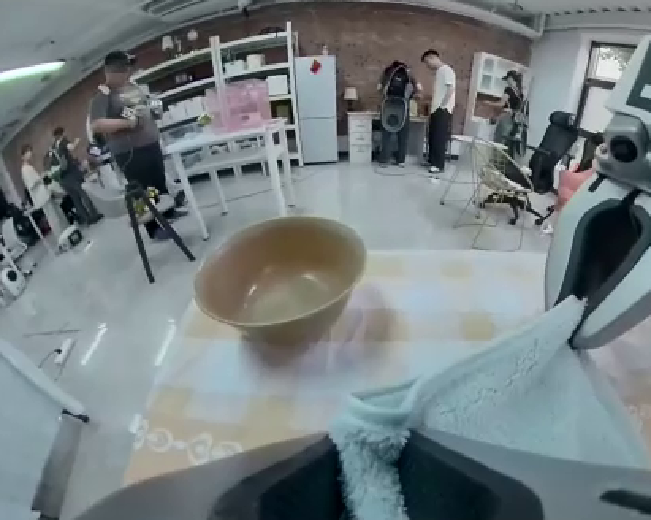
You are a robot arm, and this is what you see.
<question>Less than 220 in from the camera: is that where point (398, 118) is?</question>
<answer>Yep.</answer>
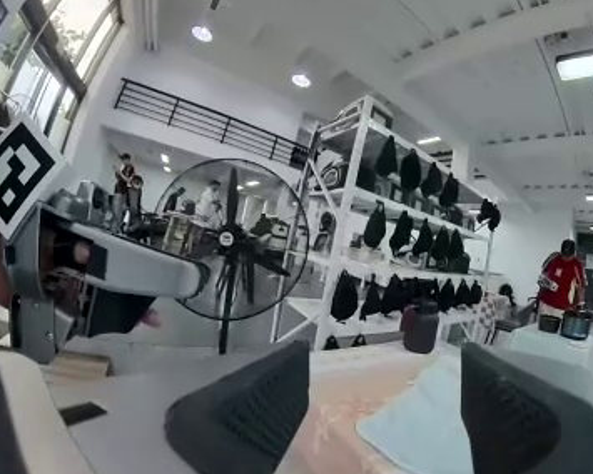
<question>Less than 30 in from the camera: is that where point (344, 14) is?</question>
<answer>Nope.</answer>
